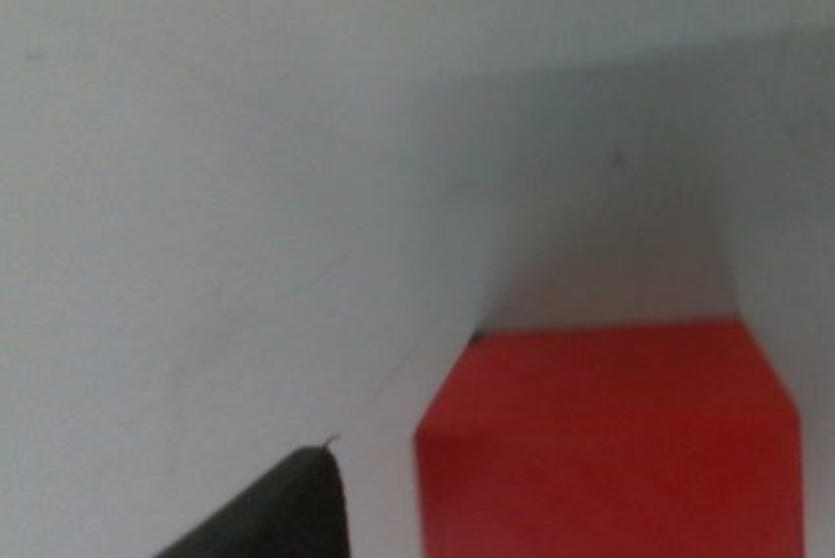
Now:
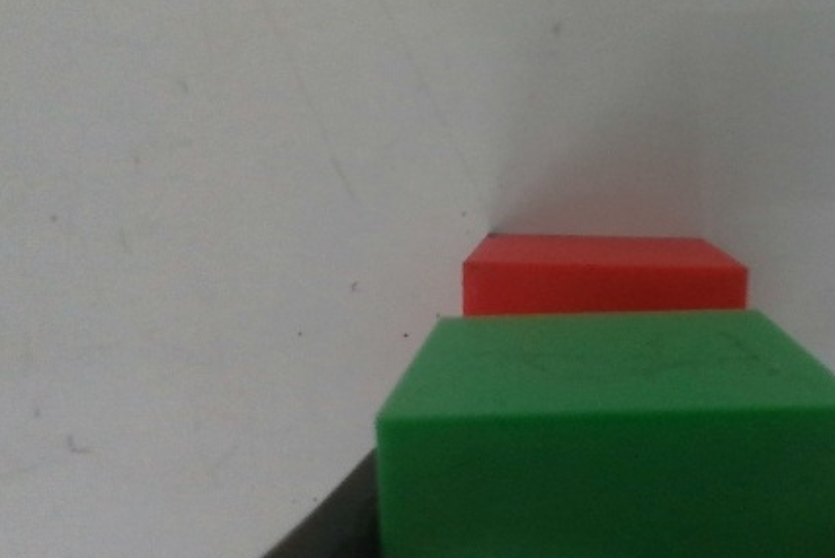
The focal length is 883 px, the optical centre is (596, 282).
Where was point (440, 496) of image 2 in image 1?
moved
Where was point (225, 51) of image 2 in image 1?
out of view
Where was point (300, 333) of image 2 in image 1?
out of view
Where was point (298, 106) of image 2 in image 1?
out of view
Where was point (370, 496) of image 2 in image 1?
on the gripper
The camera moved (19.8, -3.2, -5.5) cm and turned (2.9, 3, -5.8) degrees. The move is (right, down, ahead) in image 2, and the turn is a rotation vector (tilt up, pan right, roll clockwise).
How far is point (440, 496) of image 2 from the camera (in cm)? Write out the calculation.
In image 1: it moved, so can't triangulate
Depth by eye ≈ 9.3 cm
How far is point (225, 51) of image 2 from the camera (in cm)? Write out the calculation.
In image 1: out of view, so can't triangulate
Depth by eye ≈ 19.3 cm
